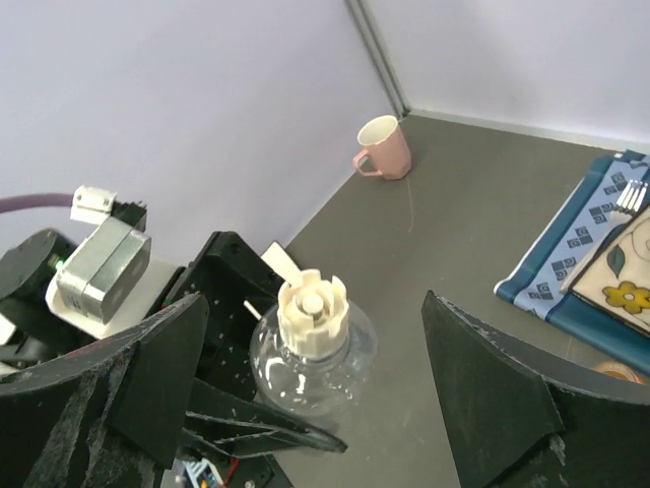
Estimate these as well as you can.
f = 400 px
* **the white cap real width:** 3.1cm.
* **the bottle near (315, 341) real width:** 6.4cm.
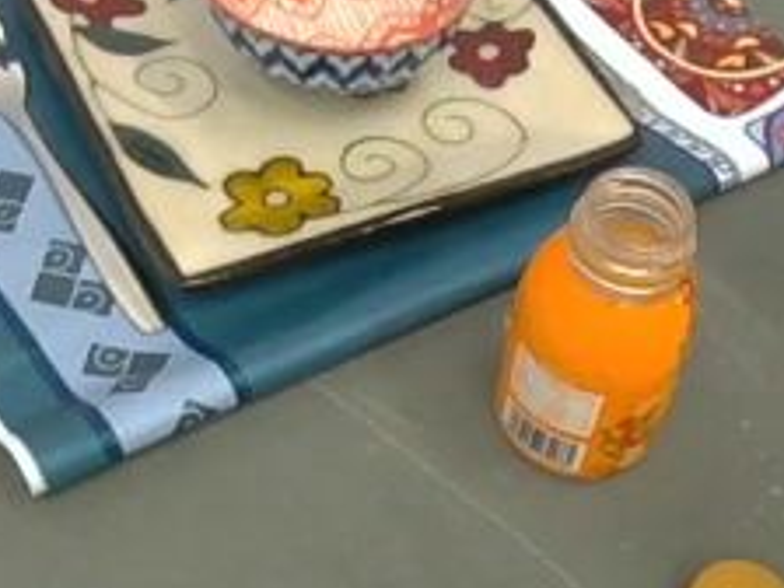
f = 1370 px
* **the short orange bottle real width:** 5.9cm.
